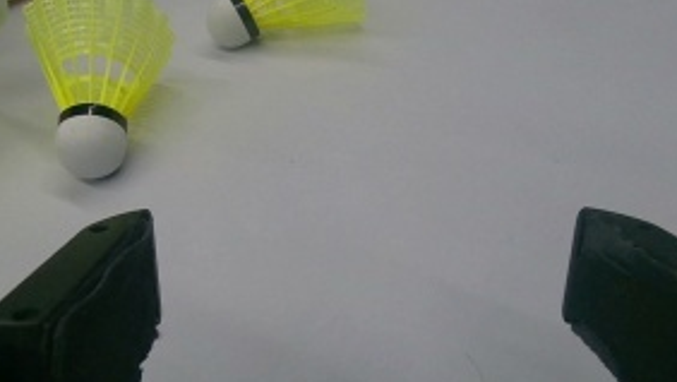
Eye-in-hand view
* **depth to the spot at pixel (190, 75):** 27 cm.
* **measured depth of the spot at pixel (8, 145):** 23 cm.
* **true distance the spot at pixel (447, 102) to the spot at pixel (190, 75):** 13 cm.
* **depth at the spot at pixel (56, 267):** 7 cm.
